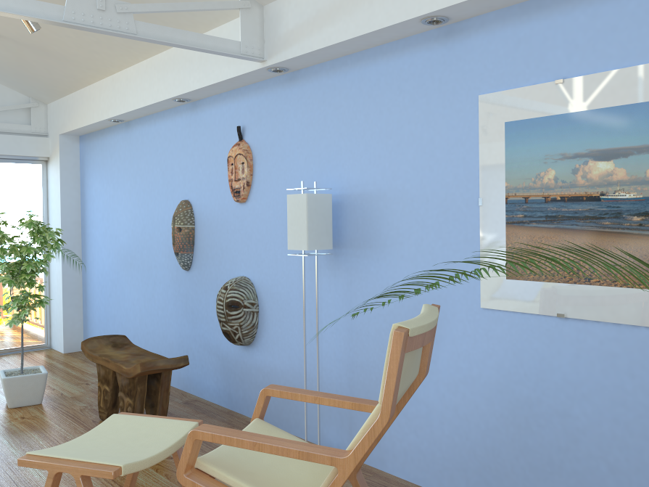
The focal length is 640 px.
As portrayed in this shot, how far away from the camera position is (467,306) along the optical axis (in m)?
2.91

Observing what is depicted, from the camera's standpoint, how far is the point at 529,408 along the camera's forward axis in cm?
268

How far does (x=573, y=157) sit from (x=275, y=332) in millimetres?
2222

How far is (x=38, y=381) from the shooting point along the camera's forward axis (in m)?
4.69

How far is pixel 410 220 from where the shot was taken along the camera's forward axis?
3153 millimetres

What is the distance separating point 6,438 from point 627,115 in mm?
3864

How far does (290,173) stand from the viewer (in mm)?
3892

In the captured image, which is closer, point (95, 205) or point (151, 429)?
point (151, 429)

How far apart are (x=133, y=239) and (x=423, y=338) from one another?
4.08 meters

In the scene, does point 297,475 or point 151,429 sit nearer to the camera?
point 297,475

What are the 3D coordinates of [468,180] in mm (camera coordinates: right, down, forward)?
(649, -284, 2875)

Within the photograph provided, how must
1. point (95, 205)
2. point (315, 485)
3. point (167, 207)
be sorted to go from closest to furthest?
point (315, 485)
point (167, 207)
point (95, 205)

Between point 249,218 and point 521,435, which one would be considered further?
point 249,218

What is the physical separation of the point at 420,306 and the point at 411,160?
713 millimetres

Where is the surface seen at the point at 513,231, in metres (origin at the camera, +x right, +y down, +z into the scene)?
(0.80, -0.05, 2.70)

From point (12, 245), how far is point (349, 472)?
371 cm

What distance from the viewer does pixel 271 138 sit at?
4028mm

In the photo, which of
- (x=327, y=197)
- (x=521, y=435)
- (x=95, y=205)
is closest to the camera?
(x=521, y=435)

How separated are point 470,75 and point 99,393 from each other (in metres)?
3.15

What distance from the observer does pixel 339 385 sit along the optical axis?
3.61m

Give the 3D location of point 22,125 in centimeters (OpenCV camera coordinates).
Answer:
(-307, -120, 659)

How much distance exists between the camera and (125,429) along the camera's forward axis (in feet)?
9.37

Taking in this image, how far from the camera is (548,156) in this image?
2558 mm
